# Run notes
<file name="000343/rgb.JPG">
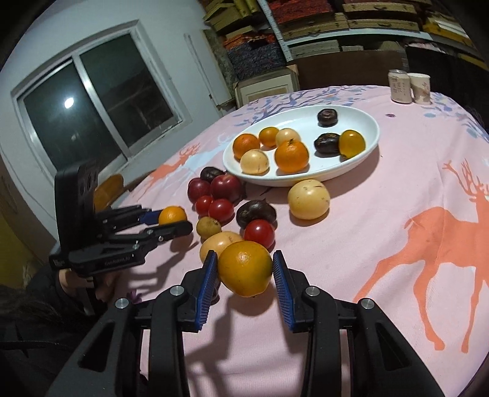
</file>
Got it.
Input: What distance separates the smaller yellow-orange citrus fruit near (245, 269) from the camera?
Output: Approx. 0.108 m
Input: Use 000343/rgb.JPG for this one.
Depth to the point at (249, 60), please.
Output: Approx. 1.346 m
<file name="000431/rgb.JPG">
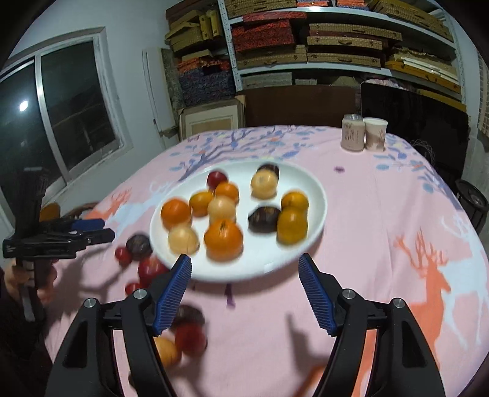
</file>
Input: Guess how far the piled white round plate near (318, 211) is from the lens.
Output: Approx. 0.229 m
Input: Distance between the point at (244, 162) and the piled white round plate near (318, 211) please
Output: Approx. 0.187 m
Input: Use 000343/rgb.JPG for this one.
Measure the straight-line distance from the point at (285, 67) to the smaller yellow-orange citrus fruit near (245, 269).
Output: Approx. 1.692 m
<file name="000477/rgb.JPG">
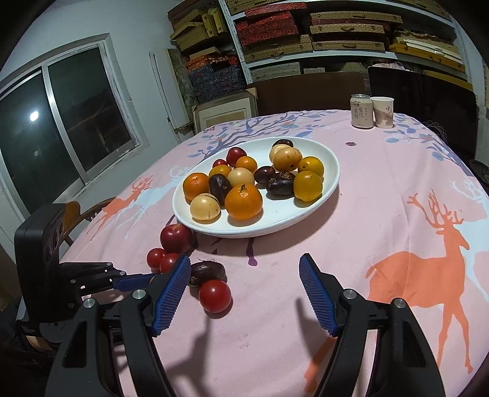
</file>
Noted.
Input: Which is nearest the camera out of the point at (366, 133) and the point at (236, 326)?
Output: The point at (236, 326)
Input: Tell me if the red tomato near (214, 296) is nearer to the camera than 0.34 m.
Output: Yes
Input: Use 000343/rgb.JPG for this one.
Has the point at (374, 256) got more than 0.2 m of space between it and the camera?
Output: No
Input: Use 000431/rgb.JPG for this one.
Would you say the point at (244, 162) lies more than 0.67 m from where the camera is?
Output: No
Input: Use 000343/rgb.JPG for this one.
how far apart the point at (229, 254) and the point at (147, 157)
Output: Approx. 1.390 m
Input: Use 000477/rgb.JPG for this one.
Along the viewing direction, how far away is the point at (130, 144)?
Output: Approx. 1.263 m
